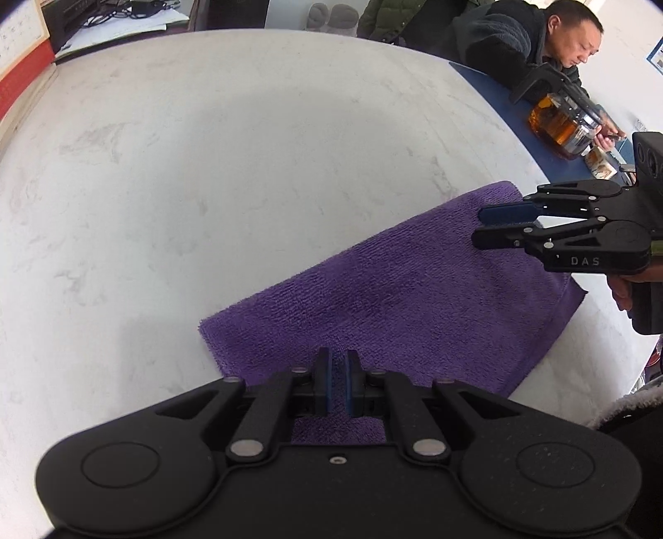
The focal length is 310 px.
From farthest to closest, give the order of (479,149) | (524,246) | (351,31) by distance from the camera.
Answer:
(351,31)
(479,149)
(524,246)

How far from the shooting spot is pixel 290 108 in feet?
0.891

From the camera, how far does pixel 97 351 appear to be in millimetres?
139

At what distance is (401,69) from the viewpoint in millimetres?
394

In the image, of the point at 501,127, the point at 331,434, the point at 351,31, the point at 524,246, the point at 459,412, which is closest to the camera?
the point at 459,412

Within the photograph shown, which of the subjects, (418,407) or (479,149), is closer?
(418,407)

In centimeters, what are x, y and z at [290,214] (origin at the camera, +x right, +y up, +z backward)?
(-3.4, 4.9, -21.5)

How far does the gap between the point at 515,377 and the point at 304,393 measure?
181mm

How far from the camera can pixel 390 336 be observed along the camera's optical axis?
18.1 centimetres

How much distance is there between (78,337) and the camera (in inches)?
5.40

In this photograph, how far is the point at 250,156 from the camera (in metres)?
0.230

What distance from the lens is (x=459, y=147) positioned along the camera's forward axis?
32.2 cm

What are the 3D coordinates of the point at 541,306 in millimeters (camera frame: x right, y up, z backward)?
(186, -21, -237)

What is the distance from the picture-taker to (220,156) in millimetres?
222

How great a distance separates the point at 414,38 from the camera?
3.034ft

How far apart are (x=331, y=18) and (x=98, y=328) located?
80.87 inches

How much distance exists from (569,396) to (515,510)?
265mm

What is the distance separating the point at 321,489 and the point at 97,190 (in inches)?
9.90

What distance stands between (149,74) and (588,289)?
592 mm

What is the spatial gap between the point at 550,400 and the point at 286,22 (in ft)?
6.694

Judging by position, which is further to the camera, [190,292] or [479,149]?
[479,149]

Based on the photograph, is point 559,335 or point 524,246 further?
point 559,335

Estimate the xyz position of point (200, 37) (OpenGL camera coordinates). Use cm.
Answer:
(-20.4, 36.6, -31.5)
